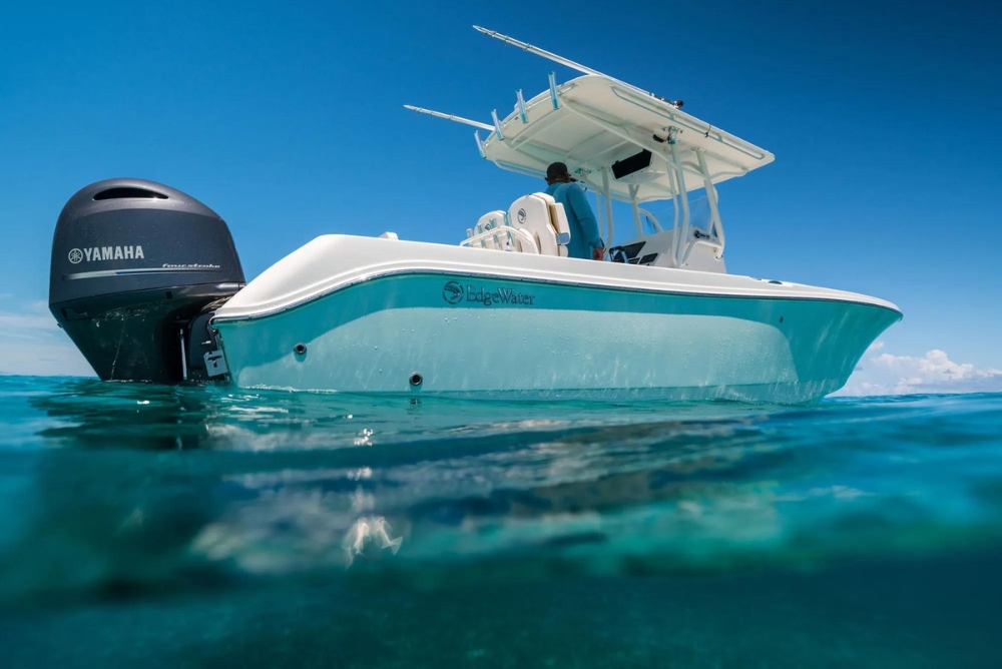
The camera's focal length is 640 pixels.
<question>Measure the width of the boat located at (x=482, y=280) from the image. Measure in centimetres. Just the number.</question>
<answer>233.6</answer>
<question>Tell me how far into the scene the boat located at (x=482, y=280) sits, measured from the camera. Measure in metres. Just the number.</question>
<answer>3.923</answer>
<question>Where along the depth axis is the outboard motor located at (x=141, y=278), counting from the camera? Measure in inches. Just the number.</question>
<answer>141.7</answer>
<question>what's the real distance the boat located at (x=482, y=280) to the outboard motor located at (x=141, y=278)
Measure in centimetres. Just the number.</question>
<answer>194.1</answer>
